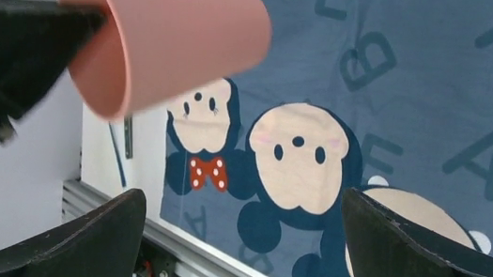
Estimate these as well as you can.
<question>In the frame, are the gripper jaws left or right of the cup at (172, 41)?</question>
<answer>right</answer>
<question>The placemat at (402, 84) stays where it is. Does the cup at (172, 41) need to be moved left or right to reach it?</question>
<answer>right</answer>
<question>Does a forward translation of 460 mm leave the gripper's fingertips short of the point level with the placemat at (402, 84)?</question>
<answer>nope</answer>
